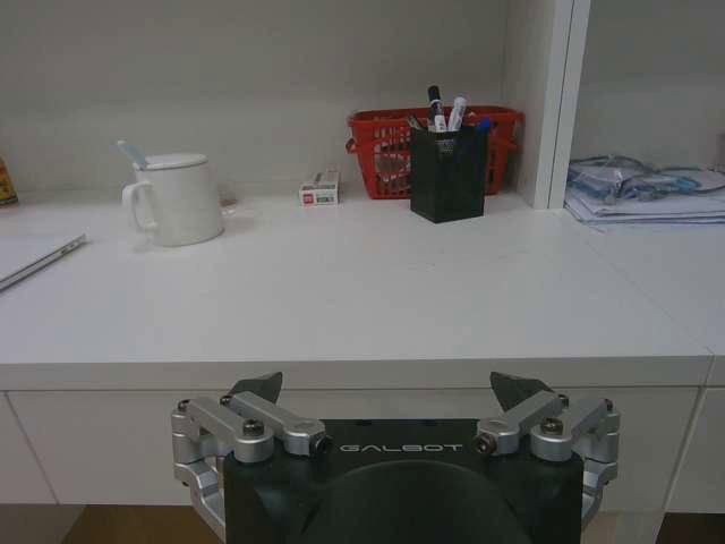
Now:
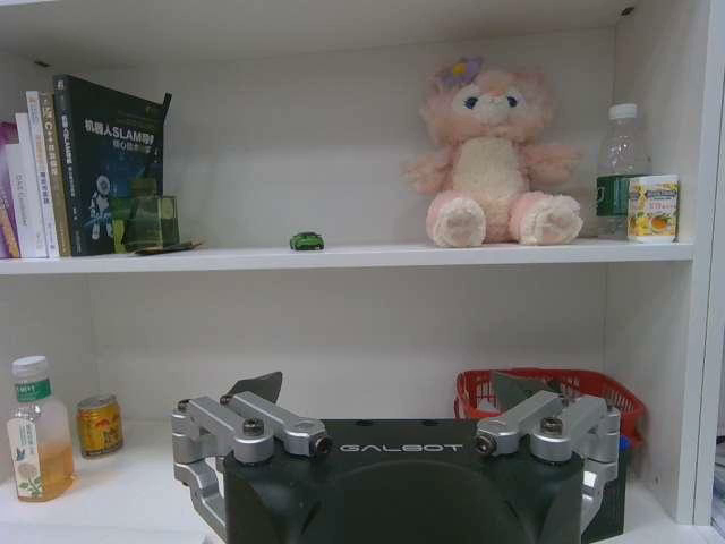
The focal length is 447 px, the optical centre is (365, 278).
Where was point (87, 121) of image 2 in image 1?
out of view
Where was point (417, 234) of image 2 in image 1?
out of view
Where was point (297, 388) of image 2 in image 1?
[196, 145]
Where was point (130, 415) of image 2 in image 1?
[30, 187]
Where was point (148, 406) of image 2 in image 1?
[47, 176]
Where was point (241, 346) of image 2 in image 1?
[131, 101]
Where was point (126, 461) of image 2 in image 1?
[21, 212]
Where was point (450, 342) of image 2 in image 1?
[347, 84]
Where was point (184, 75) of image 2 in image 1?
out of view
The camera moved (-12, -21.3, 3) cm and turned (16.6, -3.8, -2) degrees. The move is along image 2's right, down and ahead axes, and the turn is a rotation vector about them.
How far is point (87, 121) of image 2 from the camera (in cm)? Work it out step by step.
Same point in image 1: out of view, so can't triangulate
Estimated depth ≈ 64.9 cm
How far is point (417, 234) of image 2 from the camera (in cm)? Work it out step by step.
Same point in image 1: out of view, so can't triangulate
Estimated depth ≈ 76.5 cm
